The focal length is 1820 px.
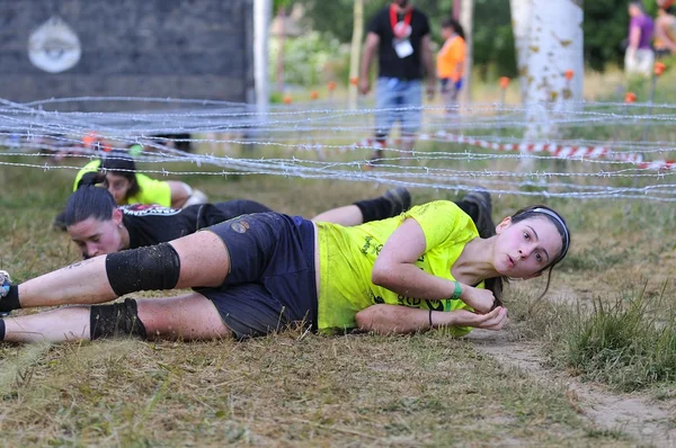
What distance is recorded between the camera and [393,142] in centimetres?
1990

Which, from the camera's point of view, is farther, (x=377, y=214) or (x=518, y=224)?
(x=377, y=214)

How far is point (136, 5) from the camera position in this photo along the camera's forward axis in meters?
20.5

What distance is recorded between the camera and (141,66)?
20.5 m

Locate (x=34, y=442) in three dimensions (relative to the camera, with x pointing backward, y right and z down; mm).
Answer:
(-5181, -863, 623)

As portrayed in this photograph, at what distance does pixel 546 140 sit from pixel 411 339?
29.4ft

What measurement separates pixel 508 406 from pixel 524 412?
0.38 ft

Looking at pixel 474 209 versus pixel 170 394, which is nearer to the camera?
pixel 170 394

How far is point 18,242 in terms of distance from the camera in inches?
451

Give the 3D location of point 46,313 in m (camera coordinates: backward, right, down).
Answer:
(-7.17, -1.15, 0.35)

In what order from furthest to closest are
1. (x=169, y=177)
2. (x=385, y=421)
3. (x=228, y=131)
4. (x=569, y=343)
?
1. (x=169, y=177)
2. (x=228, y=131)
3. (x=569, y=343)
4. (x=385, y=421)

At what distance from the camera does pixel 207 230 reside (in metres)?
7.30

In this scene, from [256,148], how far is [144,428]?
1597 centimetres

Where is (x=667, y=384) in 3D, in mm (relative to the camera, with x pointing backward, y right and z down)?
(-6387, 1155, 563)

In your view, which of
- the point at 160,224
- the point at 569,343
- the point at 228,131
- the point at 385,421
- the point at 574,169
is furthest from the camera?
the point at 574,169

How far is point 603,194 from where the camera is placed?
9.70m

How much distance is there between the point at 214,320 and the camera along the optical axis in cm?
730

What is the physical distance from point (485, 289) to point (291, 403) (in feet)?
6.19

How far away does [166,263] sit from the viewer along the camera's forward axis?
22.8 ft

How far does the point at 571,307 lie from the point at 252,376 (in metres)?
2.69

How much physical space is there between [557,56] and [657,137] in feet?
6.41

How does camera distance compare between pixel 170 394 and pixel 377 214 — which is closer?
pixel 170 394

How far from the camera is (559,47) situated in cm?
1625
